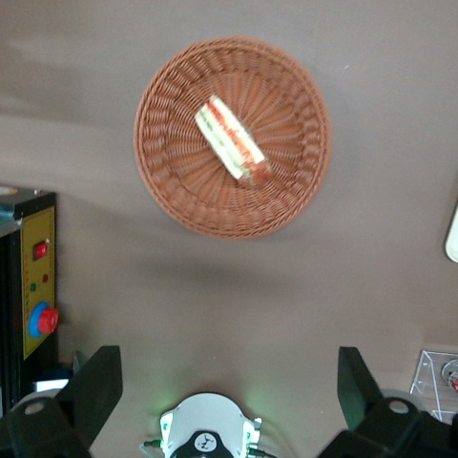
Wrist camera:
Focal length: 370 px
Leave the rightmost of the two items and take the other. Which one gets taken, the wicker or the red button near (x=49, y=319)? the red button
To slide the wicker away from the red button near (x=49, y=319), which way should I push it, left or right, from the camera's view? right
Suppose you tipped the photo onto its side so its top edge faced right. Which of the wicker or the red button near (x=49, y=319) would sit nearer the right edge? the wicker
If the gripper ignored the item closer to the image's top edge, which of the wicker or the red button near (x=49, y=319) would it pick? the red button
